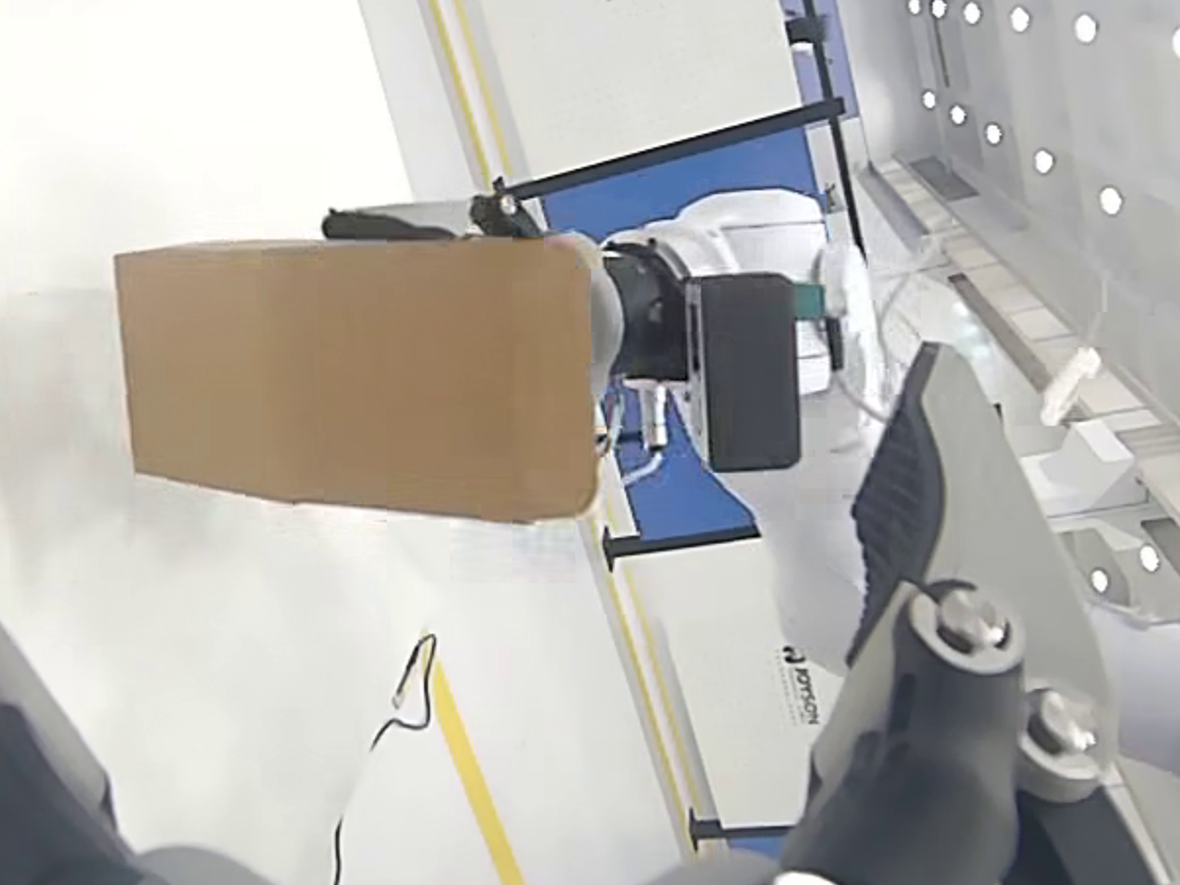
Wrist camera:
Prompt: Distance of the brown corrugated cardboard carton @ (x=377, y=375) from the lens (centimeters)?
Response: That's 29.2 cm.

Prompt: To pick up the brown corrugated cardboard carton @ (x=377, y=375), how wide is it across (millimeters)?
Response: 84 mm or so.

